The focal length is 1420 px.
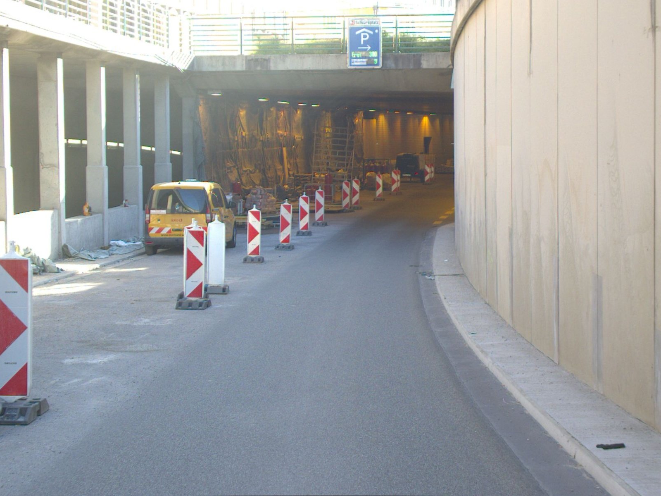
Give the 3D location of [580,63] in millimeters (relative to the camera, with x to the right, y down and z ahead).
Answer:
(2210, -1625, 12556)

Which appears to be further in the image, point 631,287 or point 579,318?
point 579,318

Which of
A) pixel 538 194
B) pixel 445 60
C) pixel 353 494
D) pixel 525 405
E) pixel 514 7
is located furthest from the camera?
pixel 445 60

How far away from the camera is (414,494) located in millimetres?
7966

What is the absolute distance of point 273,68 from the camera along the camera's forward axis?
149 ft

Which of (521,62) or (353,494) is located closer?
(353,494)

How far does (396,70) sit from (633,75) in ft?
116

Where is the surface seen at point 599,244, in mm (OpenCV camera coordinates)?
(2212, -32, 11671)

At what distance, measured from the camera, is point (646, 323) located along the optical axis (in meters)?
9.85

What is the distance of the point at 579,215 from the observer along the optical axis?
41.6ft

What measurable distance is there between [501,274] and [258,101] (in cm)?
3702

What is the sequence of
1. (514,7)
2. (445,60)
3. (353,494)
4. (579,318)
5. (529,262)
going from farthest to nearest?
(445,60), (514,7), (529,262), (579,318), (353,494)

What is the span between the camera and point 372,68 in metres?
45.3

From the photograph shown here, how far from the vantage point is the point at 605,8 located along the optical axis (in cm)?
1127

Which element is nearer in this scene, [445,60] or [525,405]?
[525,405]

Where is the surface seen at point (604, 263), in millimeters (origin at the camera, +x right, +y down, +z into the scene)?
(2223, 121, 11517)

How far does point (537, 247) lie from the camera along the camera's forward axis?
15773mm

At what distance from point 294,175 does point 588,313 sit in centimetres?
5258

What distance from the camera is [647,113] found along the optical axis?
9.77 m

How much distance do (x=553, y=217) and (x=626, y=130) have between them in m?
3.93

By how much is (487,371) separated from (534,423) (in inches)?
130

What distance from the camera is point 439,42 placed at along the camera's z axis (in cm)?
4791

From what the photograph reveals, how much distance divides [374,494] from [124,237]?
95.2 ft
